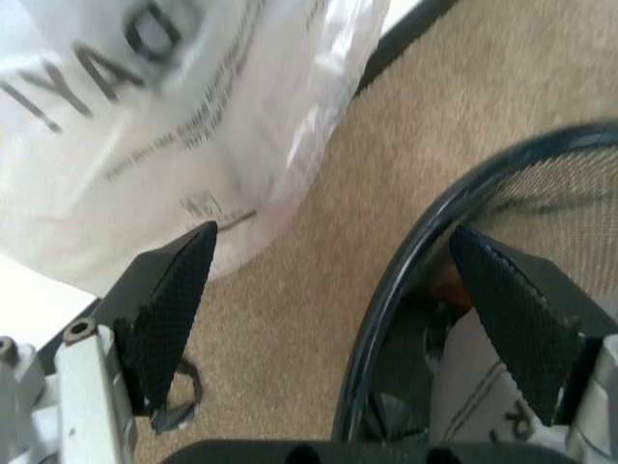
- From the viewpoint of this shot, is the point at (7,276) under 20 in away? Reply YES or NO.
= YES
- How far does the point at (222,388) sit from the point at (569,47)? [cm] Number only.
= 56.0
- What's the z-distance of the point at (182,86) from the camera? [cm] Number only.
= 11.4
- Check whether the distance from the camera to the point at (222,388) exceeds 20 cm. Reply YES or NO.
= YES
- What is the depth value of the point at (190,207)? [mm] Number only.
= 154
